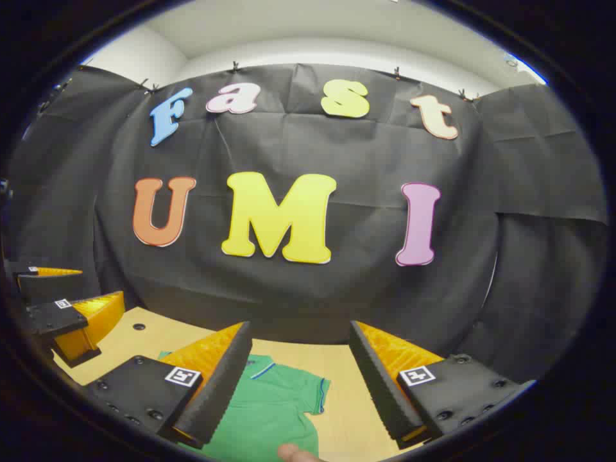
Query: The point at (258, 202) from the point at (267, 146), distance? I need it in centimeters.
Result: 23.7 cm.
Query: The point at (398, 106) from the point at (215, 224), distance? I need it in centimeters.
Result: 91.7 cm.
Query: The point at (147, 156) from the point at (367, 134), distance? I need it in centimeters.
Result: 91.3 cm.
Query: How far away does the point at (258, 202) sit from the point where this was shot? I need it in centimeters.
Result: 64.7 cm.
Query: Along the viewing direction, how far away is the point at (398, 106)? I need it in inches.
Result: 26.3 in.
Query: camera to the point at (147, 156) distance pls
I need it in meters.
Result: 0.631 m.
